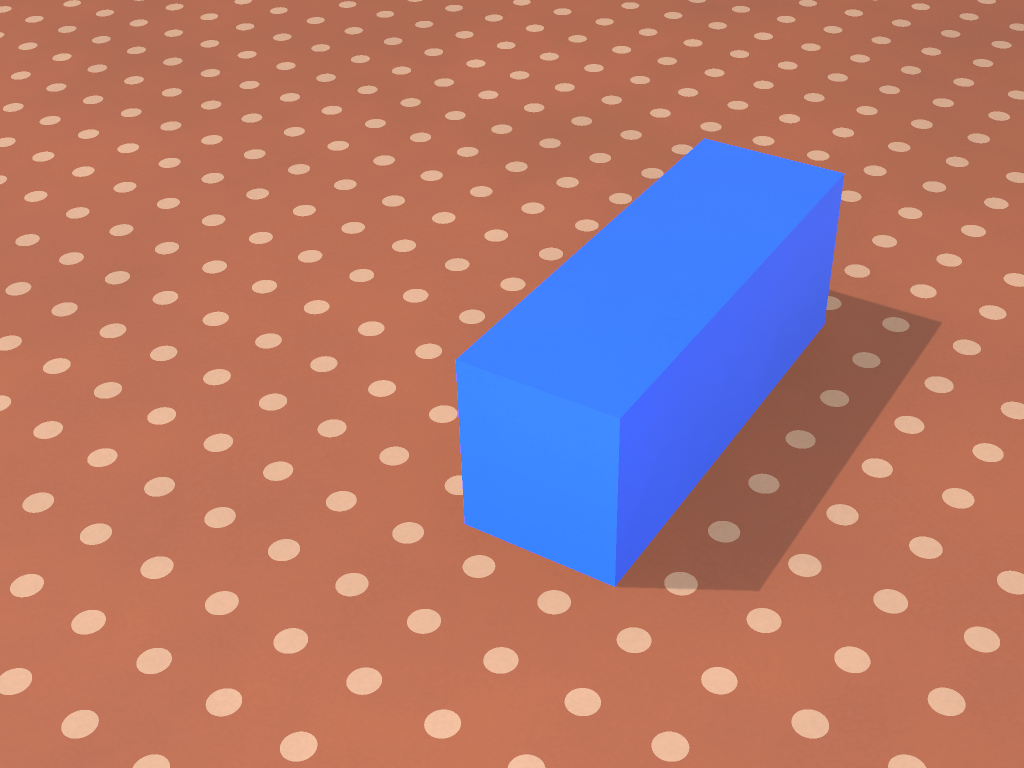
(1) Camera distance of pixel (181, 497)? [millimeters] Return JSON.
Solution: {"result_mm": 258}
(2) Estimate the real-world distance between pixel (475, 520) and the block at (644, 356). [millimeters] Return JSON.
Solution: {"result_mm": 44}
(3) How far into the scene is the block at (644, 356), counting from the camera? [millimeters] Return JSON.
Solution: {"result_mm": 229}
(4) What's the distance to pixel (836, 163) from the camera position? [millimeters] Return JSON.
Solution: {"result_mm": 356}
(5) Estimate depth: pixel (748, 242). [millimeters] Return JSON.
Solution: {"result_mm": 257}
